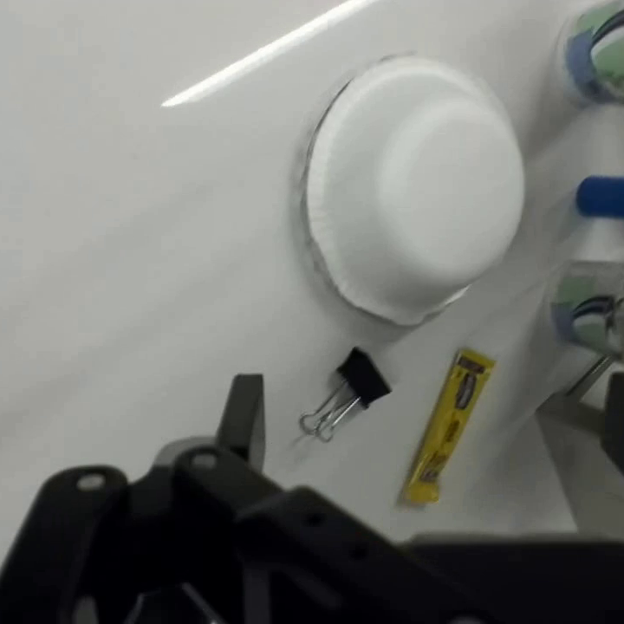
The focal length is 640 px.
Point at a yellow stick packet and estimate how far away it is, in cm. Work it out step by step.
Pixel: (444, 433)
Endpoints: (413, 504), (478, 353)
Size in pixels = √((478 − 413)² + (504 − 353)²) = 164 px
Actual size ≈ 11.0 cm
Depth = focal length × actual size / size in pixels = 640 × 11.0 / 164 = 42.9 cm
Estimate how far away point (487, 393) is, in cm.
44.6
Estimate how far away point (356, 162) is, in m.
0.32
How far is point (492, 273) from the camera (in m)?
0.42
